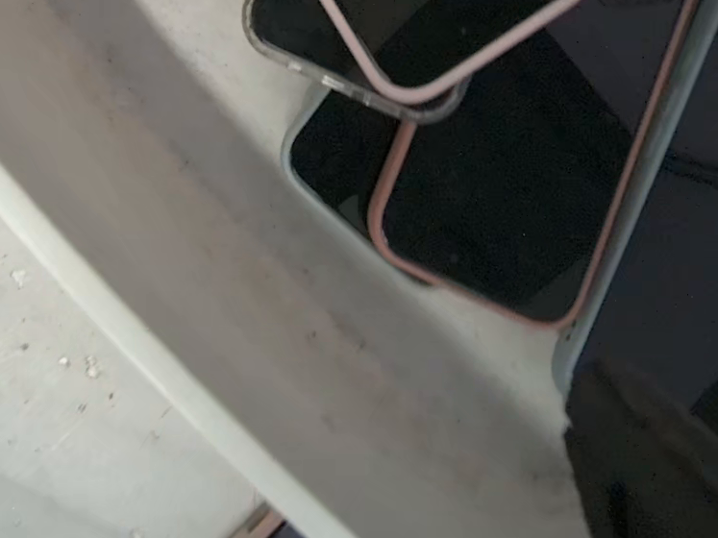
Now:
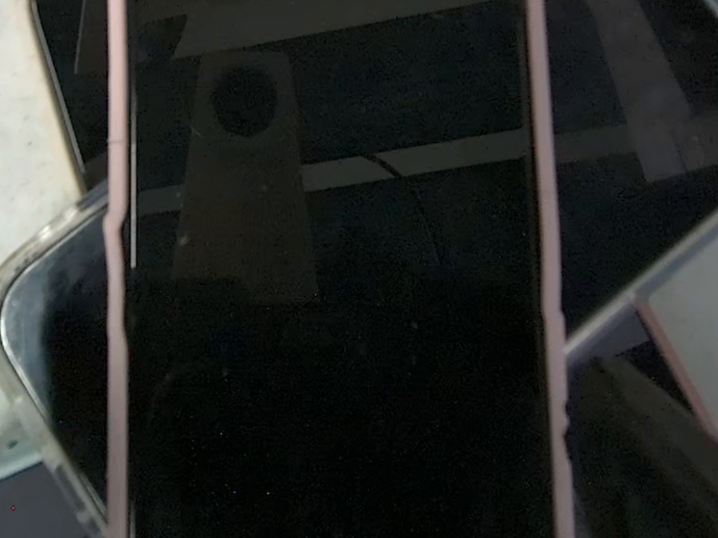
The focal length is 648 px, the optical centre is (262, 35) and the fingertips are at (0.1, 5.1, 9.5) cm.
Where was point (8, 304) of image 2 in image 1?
[254, 27]
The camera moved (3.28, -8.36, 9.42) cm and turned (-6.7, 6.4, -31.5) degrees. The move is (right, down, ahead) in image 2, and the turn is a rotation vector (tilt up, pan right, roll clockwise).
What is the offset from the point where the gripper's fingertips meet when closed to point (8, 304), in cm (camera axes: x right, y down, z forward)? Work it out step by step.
Match in image 1: (254, 27)
Lens distortion: small
With the camera's turn undone = (254, 27) rotated by (6.7, -6.4, 31.5) degrees = (210, -69)
Shift in y = -69 − 304 = -373 px
Pixels from centre = -69 − 35 = -104 px
Depth = (focal length × move down − pixels from centre × move ahead) ÷ shift = (648 × (-8.36) − (-104) × 9.42) ÷ (-373) = (-5417.28 − (-979.68)) ÷ (-373) = -4437.6 ÷ (-373) = 11.9 cm
Right of the camera ≈ -4.7 cm
Down from the camera ≈ 4.6 cm
Offset = (right, down, depth) − fingertips = (-4.7, 4.6, 11.9) − (0.1, 5.1, 9.5) = (-4.8, -0.5, 2.4) cm
Would the fingertips close on that exact spot? no
